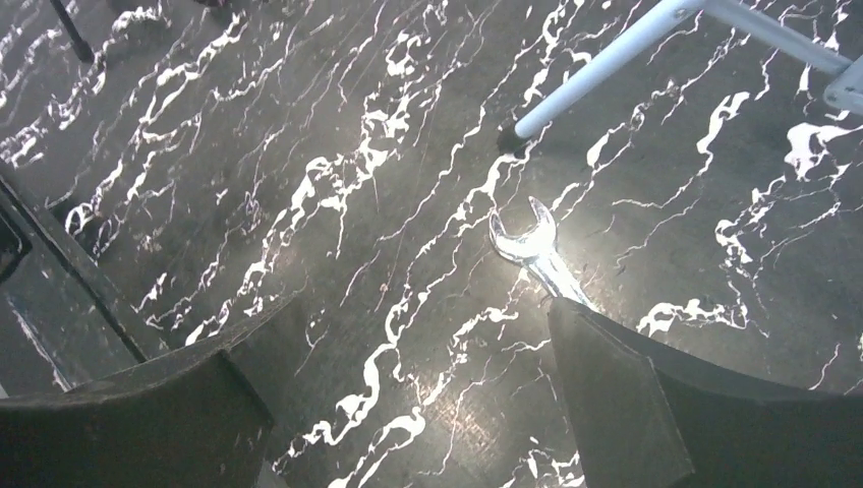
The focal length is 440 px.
the silver open-ended metal wrench depth (millimeters)	314
the silver open-ended metal wrench lateral position vs fingertips (millimeters; use signs: + is right)	72
